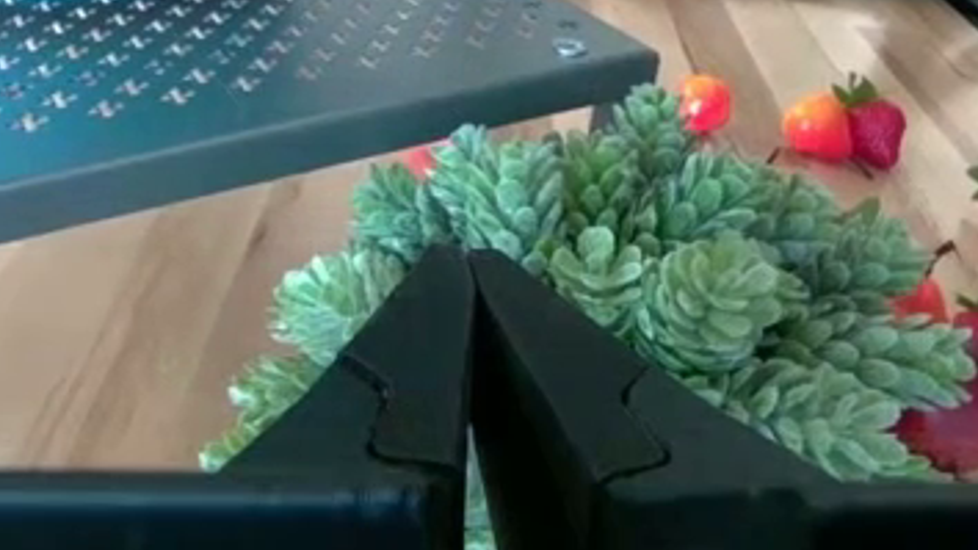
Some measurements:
Measure the sideways offset of the green plant at (653, 266) from the jaws. (Unit: metres) A rough figure will do. Format: JSON Positive means left.
=> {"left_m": -0.04}
Would the hand remain short of the green plant at (653, 266) following a 0.1 m forward move along its axis? Format: JSON
=> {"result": false}
